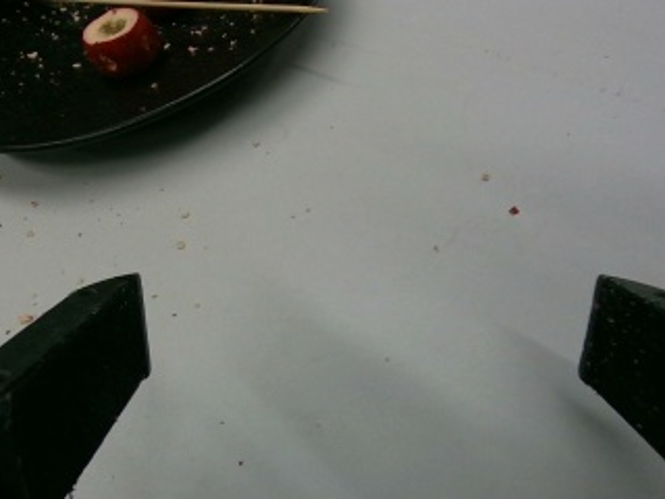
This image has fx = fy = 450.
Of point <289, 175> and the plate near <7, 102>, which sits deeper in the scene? the plate near <7, 102>
